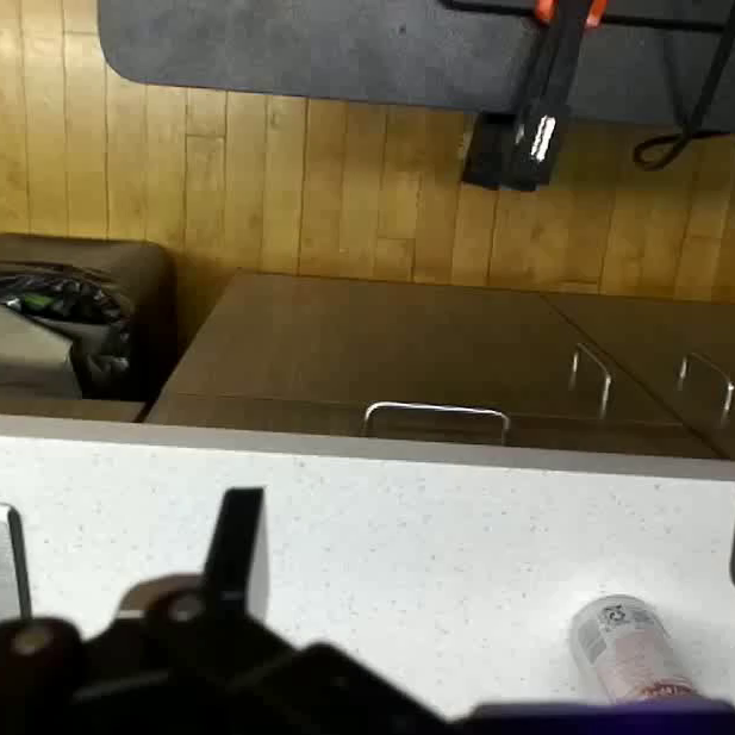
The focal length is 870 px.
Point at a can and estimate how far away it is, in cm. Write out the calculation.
Pixel: (618, 639)
Endpoints: (594, 674), (667, 636)
Size in pixels = √((667 - 594)² + (674 - 636)²) = 82 px
Real size ≈ 4.9 cm
Distance from the camera = focal length × real size / size in pixels = 870 × 4.9 / 82 = 52.0 cm
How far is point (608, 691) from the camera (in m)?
0.485
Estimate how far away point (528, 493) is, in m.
0.522
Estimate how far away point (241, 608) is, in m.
0.122
